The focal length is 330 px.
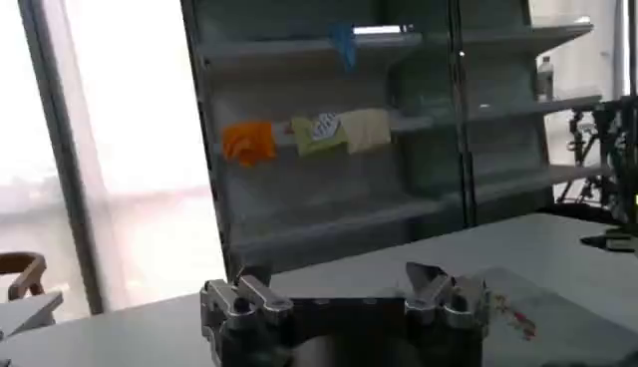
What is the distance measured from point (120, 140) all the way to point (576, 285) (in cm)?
179.6

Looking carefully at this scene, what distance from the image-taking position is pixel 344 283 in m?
0.600

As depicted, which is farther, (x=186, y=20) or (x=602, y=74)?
(x=602, y=74)

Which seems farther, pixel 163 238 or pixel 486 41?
pixel 163 238

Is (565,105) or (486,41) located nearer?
(486,41)

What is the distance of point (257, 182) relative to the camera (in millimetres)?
1557

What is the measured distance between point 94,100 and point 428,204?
5.335ft

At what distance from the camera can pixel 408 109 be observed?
1570mm

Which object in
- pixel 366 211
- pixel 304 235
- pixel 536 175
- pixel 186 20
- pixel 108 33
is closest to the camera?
pixel 186 20

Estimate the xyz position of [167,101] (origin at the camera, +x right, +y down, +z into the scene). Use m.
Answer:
(-0.753, -0.427, 1.619)

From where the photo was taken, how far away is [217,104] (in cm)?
151.1

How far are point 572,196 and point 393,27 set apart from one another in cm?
158.4

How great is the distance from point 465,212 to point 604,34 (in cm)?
153.5

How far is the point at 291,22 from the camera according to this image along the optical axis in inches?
62.46

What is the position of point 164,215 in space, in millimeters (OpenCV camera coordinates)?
(-787, 144, 1663)

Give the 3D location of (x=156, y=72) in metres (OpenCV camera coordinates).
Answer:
(-0.803, -0.563, 1.598)

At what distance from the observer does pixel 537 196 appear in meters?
1.990

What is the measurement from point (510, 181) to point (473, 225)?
0.529 metres

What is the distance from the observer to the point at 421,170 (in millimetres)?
1567

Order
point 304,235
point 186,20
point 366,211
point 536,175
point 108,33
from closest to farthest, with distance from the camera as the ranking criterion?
point 186,20 → point 304,235 → point 366,211 → point 108,33 → point 536,175

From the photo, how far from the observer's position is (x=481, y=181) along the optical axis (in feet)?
5.831

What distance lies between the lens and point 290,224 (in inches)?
52.92

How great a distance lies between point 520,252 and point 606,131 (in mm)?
1781
